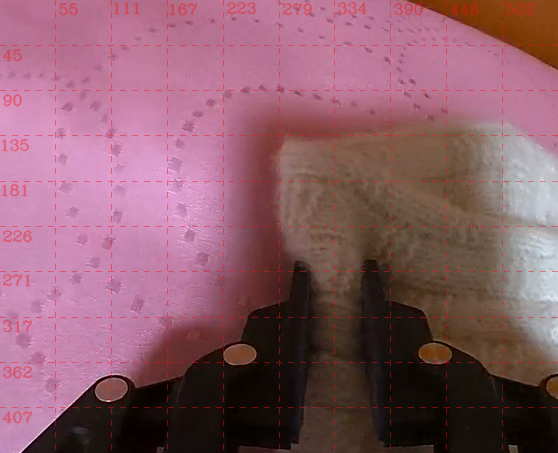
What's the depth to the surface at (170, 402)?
Somewhere near 7.8 centimeters.

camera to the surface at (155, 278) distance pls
The surface at (155, 278) sits about 12.4 centimeters away.

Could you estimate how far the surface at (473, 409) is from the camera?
Somewhere near 6.2 centimeters.

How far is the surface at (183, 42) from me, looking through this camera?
Roughly 18.0 centimeters from the viewpoint.

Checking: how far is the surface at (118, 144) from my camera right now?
It's 14.5 centimeters away.

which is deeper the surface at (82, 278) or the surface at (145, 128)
My answer is the surface at (145, 128).

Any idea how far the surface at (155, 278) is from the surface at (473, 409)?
roughly 9.5 centimeters

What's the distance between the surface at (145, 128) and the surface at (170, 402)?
About 10.6 centimeters apart.

